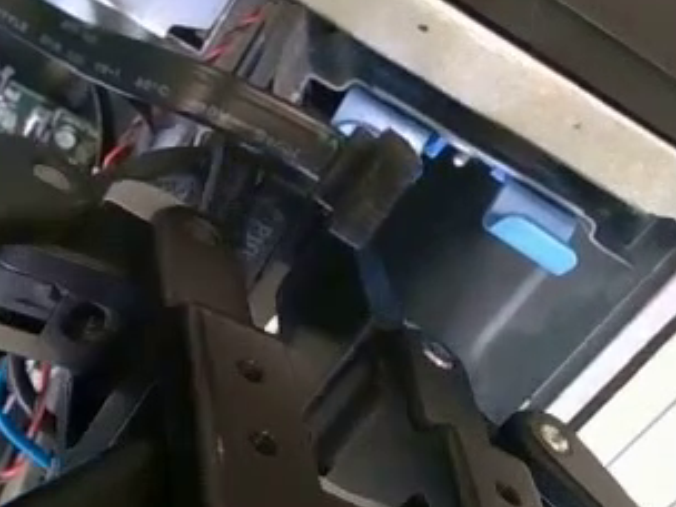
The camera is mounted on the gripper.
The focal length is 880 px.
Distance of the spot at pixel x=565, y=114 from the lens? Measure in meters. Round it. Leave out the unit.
0.13
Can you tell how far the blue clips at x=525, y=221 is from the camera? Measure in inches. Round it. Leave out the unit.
6
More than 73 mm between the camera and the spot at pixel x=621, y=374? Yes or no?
yes
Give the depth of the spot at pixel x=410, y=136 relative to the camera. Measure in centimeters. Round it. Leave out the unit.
15
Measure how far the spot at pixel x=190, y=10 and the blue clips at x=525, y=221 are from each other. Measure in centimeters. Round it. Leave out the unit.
9
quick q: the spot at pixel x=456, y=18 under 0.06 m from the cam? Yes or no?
no
